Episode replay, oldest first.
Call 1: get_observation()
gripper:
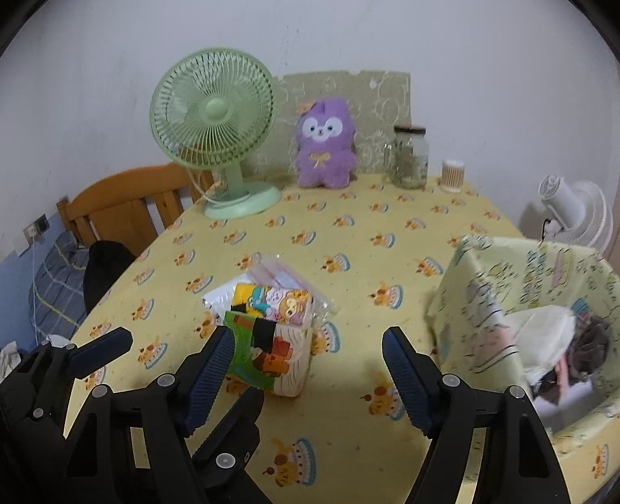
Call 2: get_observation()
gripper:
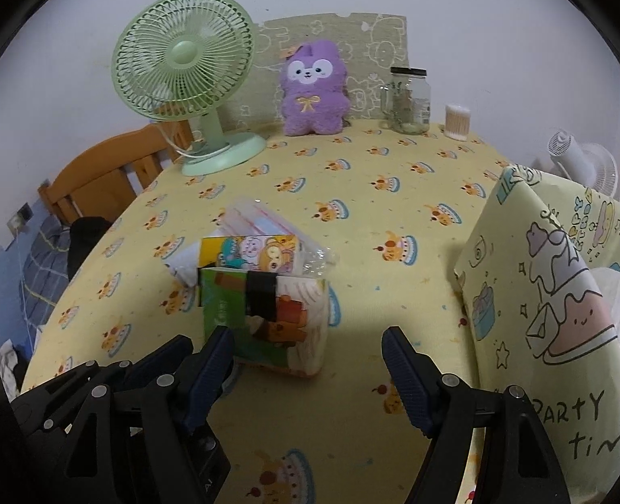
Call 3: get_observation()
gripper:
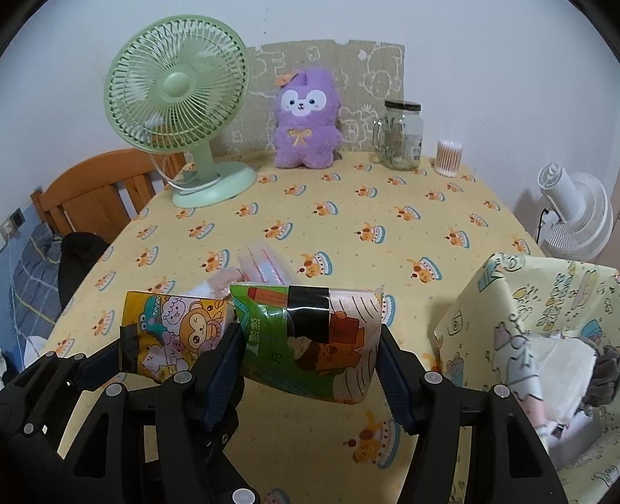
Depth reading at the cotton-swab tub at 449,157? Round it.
43 centimeters

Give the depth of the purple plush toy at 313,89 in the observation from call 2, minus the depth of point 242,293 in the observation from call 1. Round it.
18 centimeters

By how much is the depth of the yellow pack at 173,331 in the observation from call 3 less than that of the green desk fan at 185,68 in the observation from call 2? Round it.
13 centimeters

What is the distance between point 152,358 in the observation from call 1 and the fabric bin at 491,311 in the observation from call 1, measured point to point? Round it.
29 centimeters

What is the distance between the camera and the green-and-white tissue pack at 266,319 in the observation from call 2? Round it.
12 centimeters

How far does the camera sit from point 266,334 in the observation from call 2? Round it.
12 centimeters

